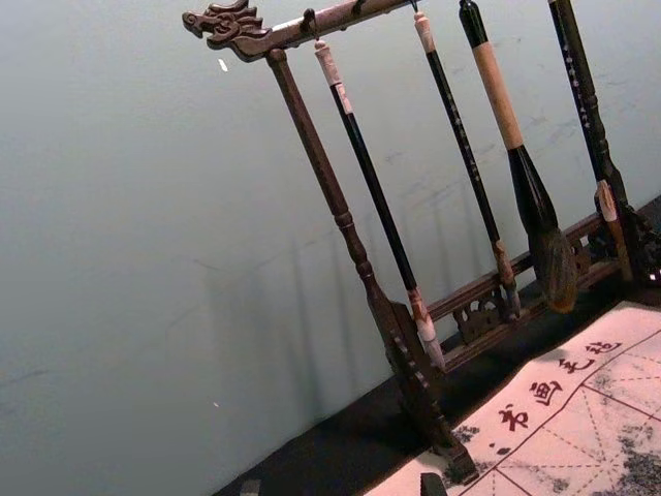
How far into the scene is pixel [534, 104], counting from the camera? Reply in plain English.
Depth: 17.8 in.
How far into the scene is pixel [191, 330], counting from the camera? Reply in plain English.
Depth: 14.4 in.
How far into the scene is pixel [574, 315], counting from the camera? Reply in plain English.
Depth: 11.7 in.
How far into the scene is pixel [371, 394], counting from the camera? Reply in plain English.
Depth: 12.9 in.
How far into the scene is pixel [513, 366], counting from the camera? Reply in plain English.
Depth: 11.0 in.
